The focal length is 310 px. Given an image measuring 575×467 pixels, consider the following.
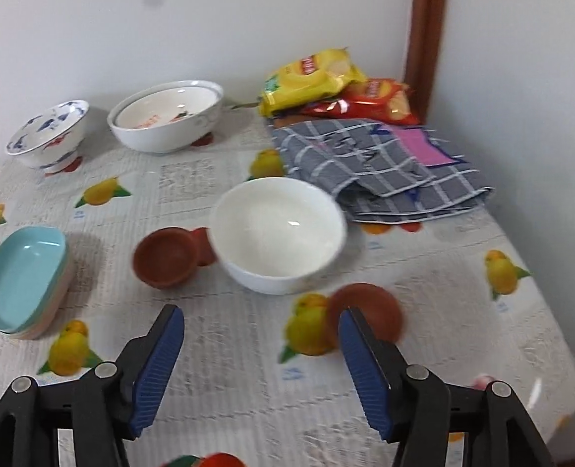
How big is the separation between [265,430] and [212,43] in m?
0.596

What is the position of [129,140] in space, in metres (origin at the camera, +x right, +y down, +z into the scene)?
(-0.233, -0.139, 0.397)

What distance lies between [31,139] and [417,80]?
0.833 m

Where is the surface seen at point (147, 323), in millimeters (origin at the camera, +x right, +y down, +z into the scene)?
(-132, 86, 261)

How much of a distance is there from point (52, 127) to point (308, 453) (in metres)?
0.674

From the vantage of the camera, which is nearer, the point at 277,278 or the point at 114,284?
the point at 277,278

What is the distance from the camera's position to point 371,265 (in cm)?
31.6

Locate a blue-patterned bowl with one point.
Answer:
(49,133)

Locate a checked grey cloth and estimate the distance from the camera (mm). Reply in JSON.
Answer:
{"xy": [379, 173], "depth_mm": 378}

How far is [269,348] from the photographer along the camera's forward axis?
253 millimetres

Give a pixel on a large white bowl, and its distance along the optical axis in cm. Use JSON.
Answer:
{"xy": [166, 114], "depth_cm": 50.5}

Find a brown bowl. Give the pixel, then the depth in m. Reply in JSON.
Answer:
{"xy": [168, 260], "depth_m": 0.297}

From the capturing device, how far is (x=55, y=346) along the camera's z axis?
23.0cm

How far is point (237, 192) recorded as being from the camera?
29.8cm

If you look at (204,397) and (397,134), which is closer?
(204,397)

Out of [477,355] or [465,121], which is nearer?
[477,355]

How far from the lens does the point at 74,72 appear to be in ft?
1.398

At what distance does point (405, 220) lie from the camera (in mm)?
349

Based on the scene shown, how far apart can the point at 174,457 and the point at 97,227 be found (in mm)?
291

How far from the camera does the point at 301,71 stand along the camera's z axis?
1.538ft

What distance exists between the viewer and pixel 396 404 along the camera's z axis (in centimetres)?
6.8
